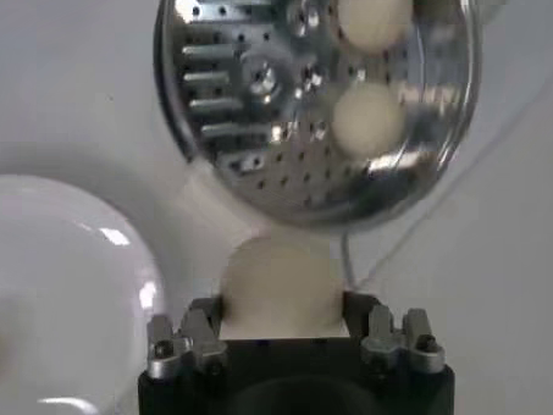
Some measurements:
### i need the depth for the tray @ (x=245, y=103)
15.0 in

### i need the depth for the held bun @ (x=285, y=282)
9.0 in

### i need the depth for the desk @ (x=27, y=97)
17.7 in

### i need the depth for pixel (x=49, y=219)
18.2 in

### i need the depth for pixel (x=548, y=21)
27.1 in

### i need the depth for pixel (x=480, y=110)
26.1 in

